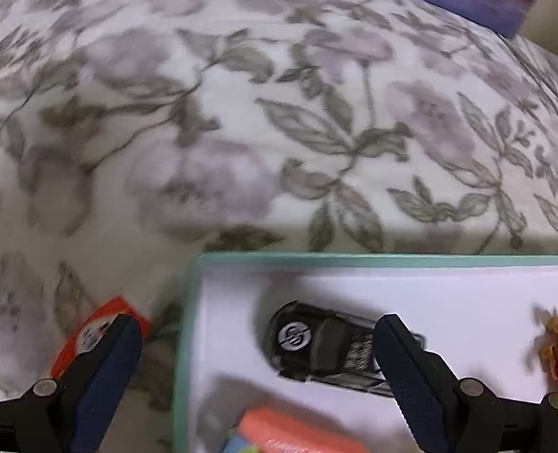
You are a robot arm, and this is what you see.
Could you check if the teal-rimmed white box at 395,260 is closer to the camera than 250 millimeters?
yes
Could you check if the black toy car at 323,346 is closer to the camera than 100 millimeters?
no
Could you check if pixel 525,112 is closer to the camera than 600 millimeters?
yes
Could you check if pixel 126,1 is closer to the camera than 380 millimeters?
yes
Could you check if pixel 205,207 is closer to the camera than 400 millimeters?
yes
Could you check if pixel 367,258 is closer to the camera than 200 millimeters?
yes
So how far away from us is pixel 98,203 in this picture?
159 millimeters
